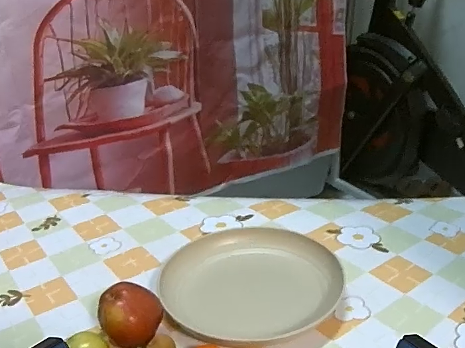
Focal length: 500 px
Operator: Suppose a caption reads 'the exercise bike at (448,96) appears on the right side of the red apple at (130,315)'. Is the caption correct?
Robot: Yes.
Operator: Which vertical edge of the picture, right or left, is nearest to the exercise bike at (448,96)?
Robot: Right.
Operator: If the camera's far clipping plane were pulled steadily inward, which of the exercise bike at (448,96) or the red apple at (130,315) would get clipped first?
Robot: The exercise bike.
